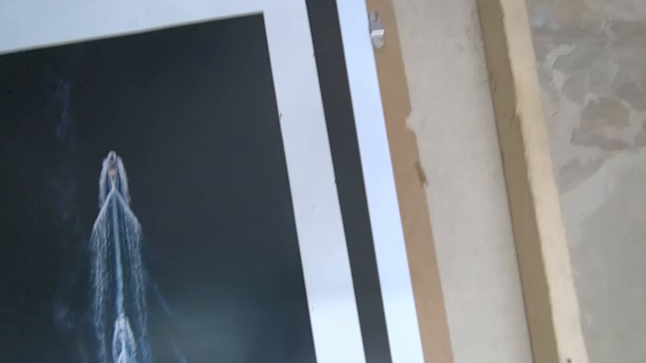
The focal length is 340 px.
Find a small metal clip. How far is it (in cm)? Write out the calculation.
Pixel: (372, 16)
Edge pixels: (375, 11), (378, 48)
Apparent size = sqrt((378 - 375)**2 + (48 - 11)**2) = 37 px
True size ~ 2.2 cm
Distance = focal length * true size / apparent size = 340 * 2.2 / 37 = 20.2 cm
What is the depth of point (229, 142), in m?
0.19
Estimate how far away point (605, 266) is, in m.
0.19
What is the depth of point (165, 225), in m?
0.19
